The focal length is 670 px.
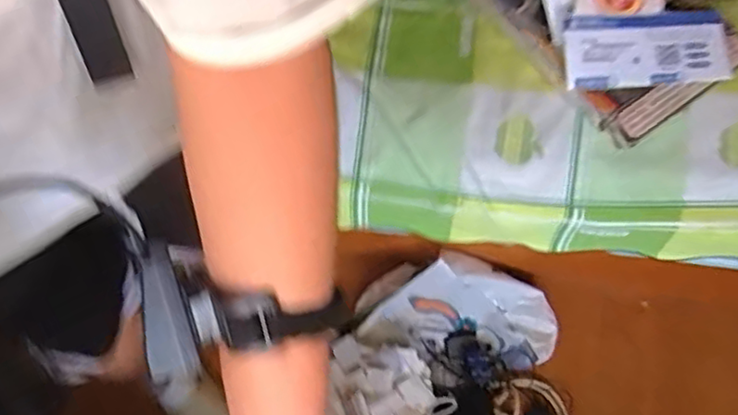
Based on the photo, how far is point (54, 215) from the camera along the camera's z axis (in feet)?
1.72

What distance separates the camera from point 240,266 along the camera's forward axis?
350 millimetres

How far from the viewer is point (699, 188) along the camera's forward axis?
2.963 feet

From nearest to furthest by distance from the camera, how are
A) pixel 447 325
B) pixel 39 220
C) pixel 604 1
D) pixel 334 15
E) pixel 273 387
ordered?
pixel 334 15, pixel 273 387, pixel 39 220, pixel 604 1, pixel 447 325

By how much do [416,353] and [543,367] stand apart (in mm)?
256

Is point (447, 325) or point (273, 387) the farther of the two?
point (447, 325)

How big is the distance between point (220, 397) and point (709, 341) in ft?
2.74

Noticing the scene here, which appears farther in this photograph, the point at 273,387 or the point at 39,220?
the point at 39,220

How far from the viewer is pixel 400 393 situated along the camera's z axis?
110.5cm

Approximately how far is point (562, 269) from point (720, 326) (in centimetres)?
26.8

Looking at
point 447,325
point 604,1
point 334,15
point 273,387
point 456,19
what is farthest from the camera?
point 447,325

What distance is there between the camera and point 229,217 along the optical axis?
0.35 m

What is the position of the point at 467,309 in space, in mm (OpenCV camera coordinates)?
(168, 178, 1182)

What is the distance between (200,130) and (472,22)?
72.0 centimetres

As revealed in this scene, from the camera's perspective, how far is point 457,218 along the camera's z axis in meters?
0.94

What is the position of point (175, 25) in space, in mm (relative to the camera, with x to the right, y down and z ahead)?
(-89, -83, 299)

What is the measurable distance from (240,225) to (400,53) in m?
0.65

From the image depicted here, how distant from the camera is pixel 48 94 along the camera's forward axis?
1.545ft

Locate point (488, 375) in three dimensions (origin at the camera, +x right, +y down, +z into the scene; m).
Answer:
(0.203, 0.292, 1.184)

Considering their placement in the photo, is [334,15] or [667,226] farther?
[667,226]

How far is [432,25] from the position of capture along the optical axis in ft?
3.18

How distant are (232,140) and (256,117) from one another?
0.057 ft

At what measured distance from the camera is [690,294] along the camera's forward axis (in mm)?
1181
